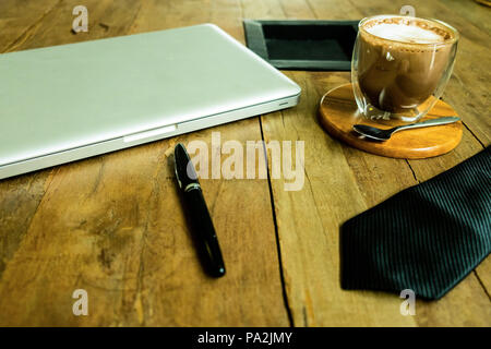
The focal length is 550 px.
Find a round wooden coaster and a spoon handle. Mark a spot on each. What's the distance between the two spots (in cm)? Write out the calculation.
Round wooden coaster: pixel (400, 141), depth ≈ 47.8 cm
Spoon handle: pixel (428, 123), depth ≈ 49.4 cm
Offset across the image ≈ 3.3 cm
Depth offset = 49.4 − 47.8 = 1.6 cm
Straight-line distance = √(offset across the image² + depth offset²) = √(3.3² + 1.6²) = 3.7 cm
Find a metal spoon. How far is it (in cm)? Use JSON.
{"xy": [406, 127], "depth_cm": 48.7}
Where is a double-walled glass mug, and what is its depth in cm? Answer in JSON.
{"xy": [402, 65], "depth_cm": 45.6}
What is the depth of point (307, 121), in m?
0.520
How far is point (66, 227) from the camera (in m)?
0.403
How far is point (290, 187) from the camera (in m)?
0.441
